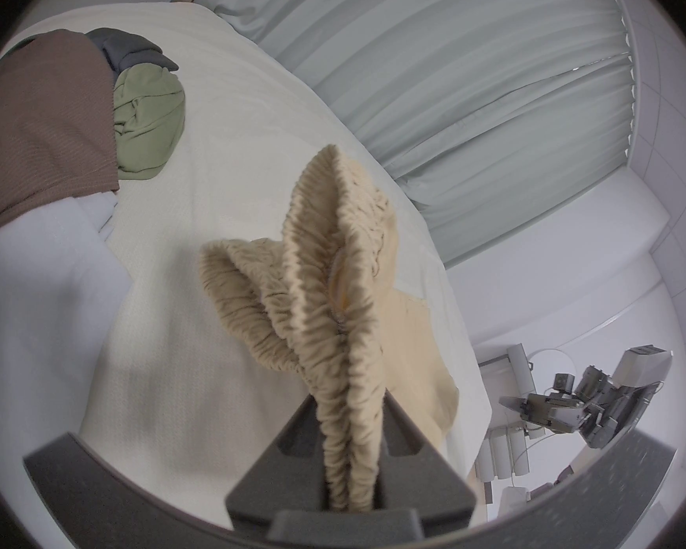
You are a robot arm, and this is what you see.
- Find the depth of point (x=308, y=93). (Unit: centimetres) Roughly is fine. Digits only.
= 68
- What is the Euclidean distance between point (x=232, y=403) and point (x=427, y=182) (centimetres)? Roughly is fine. Digits only.
= 151
- Please compare point (x=427, y=182) and point (x=212, y=363) and say which is nearer to the camera.
= point (x=212, y=363)
